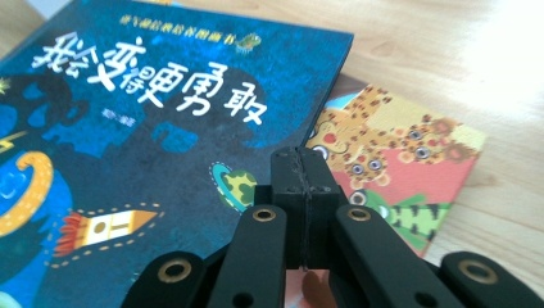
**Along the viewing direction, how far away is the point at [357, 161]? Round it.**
Depth: 12 cm.

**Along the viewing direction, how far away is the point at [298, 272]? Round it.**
Depth: 10 cm.

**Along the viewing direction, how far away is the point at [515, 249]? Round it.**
Depth: 11 cm.

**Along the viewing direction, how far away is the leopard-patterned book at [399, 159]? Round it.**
Depth: 12 cm.

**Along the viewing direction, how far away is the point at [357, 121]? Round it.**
Depth: 13 cm.

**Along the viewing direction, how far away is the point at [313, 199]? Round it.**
Depth: 7 cm.

